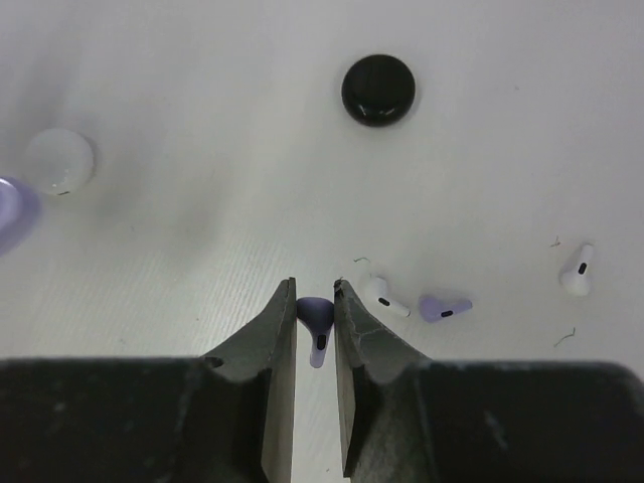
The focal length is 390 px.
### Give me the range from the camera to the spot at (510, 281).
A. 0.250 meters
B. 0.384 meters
A.

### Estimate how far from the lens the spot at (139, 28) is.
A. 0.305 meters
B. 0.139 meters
A.

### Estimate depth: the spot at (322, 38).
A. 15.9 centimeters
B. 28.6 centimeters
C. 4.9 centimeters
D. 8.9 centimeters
B.

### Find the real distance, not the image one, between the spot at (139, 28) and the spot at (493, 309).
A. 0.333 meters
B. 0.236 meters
A.

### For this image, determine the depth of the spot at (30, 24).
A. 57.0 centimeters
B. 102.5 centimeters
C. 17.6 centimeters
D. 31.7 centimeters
D.

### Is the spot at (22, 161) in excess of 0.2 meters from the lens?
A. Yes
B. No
A.

